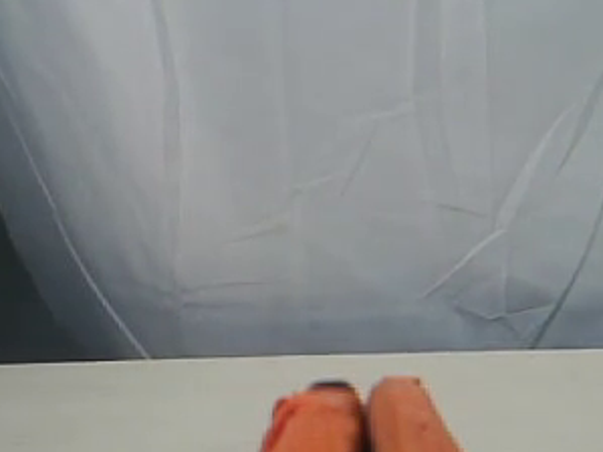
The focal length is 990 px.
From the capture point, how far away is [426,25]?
0.70 meters

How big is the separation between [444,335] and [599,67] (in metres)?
0.24

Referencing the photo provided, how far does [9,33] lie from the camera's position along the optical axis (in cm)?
71.6

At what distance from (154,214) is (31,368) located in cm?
13.9

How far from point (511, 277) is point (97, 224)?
318mm

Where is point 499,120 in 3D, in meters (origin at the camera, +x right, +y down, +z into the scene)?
(0.146, -0.078, 0.723)

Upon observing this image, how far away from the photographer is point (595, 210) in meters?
0.74

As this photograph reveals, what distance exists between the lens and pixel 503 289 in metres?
0.77

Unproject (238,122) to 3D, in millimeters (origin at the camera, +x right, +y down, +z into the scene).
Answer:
(-45, -76, 722)

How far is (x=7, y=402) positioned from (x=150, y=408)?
0.320 feet

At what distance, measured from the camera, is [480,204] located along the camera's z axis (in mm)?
744

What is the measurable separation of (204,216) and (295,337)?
12.0 centimetres

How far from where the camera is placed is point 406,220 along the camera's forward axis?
74.8cm

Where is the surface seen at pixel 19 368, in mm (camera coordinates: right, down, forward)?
(-201, 101, 727)

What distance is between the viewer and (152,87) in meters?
0.71

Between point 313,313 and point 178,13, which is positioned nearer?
point 178,13

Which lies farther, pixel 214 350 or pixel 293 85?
pixel 214 350

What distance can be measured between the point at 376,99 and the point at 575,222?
18.2 centimetres

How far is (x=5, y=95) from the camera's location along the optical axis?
739 mm

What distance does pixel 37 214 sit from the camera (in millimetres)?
772
